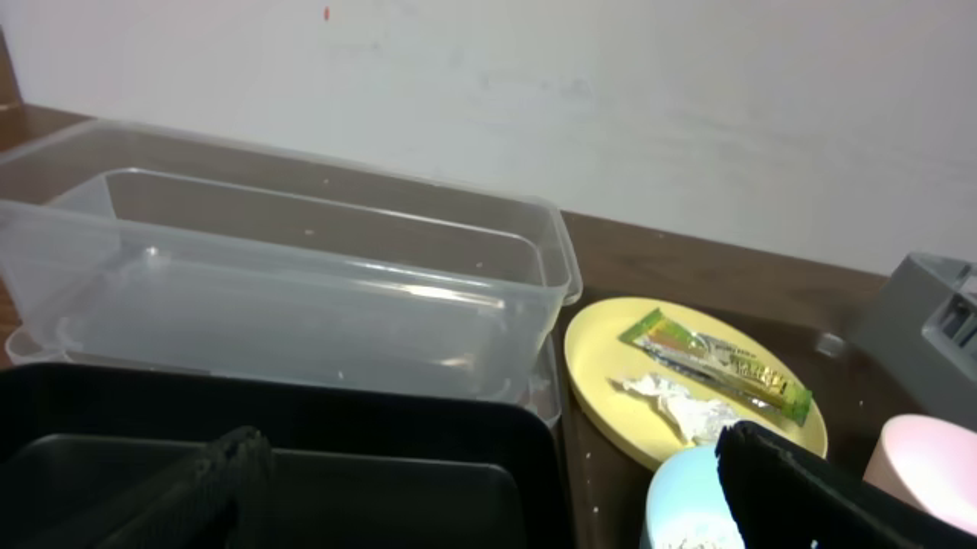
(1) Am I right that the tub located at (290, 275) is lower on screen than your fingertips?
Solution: No.
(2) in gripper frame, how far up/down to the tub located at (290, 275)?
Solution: The TCP, moving up or down in gripper coordinates to center on the tub located at (290, 275), needs to go 3.9 cm down.
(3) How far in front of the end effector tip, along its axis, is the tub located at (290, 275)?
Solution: Measured along the approach axis, the fingertips are short of the tub located at (290, 275) by 15.8 cm.
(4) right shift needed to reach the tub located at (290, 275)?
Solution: No.
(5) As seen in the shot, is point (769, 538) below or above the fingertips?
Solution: Point (769, 538) appears below the fingertips in the shot.
